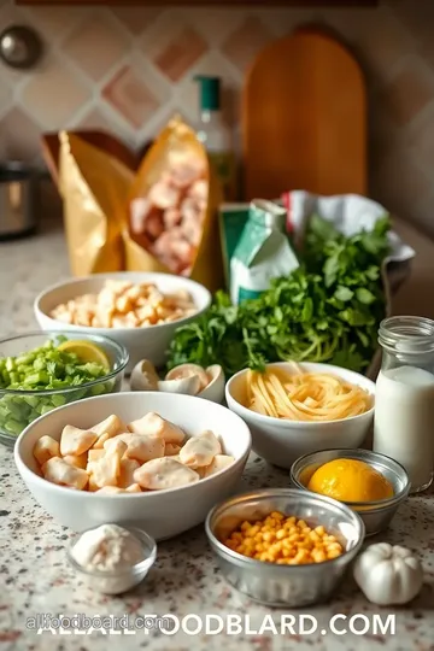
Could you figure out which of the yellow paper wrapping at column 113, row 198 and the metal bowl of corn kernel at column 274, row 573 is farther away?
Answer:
the yellow paper wrapping
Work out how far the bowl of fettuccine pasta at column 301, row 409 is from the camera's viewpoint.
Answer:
4.4 feet
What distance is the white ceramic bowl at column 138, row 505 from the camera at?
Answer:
3.9 feet
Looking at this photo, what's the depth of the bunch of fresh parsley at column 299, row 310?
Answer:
4.8 feet
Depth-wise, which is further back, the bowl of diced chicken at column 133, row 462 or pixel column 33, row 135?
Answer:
pixel column 33, row 135
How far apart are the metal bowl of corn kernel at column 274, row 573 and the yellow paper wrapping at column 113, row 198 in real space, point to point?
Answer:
2.6 feet
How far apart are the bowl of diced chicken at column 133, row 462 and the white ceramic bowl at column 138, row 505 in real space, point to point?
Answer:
0.2 feet
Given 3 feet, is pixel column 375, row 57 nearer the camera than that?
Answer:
no
